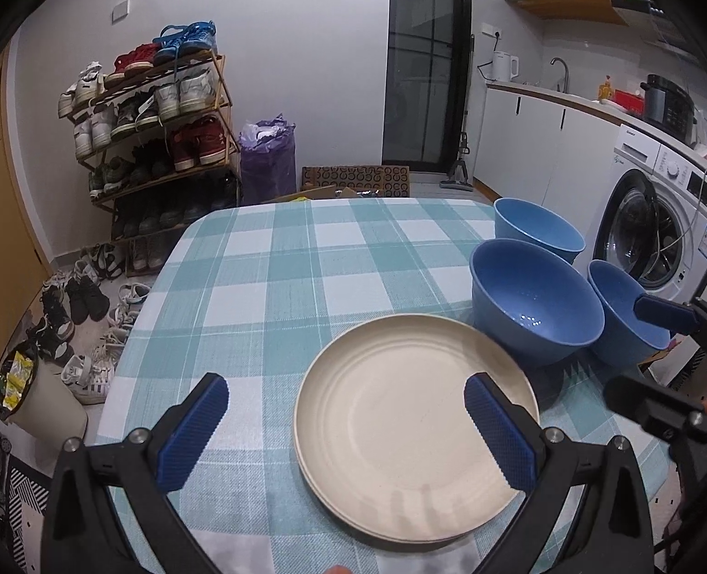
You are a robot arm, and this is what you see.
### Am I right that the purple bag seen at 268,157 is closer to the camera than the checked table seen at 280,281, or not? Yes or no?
no

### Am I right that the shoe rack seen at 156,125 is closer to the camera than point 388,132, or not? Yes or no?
yes

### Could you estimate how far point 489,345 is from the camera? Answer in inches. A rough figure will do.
Estimated at 9 inches.

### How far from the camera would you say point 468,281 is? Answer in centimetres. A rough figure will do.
Its depth is about 38 centimetres.

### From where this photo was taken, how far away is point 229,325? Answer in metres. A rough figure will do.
0.30 metres or so.

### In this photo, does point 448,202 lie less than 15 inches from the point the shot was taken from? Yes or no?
no

